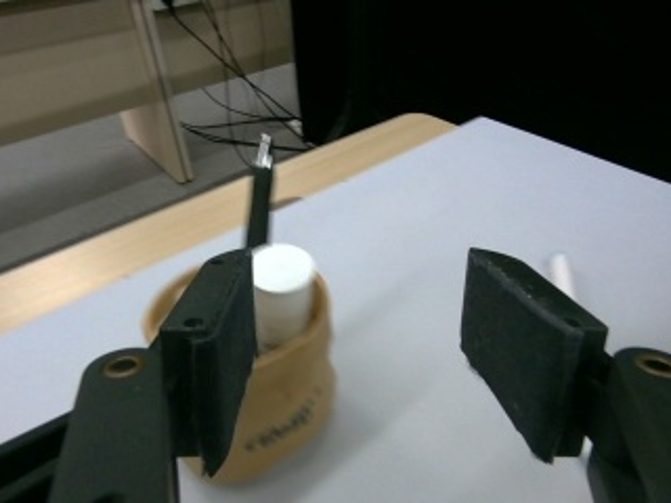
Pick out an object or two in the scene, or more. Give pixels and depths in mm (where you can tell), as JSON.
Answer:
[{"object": "white cylinder", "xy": [284, 275], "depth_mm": 168}, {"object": "dark pen", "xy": [261, 198]}, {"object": "tan holder", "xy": [284, 413], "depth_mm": 187}]

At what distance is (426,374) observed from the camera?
251 mm

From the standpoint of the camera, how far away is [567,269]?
29.6cm

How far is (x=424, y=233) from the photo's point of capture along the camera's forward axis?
34.8cm

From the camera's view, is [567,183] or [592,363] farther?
[567,183]

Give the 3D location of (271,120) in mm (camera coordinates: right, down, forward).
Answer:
(-304, -621, 2149)

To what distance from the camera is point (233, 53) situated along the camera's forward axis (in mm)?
1625

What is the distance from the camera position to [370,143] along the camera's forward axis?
1.697ft

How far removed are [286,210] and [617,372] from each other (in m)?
0.328

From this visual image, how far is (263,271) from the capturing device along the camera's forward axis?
0.170 m

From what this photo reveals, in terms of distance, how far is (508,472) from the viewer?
0.209 meters

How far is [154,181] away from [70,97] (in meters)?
0.465

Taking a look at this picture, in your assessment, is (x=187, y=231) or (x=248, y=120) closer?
(x=187, y=231)

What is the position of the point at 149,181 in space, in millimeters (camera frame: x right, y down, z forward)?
(-736, -278, 1780)

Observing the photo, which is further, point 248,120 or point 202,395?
point 248,120

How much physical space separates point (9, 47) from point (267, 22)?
825 millimetres

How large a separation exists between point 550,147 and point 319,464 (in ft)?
1.231

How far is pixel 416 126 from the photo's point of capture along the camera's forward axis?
0.544 metres
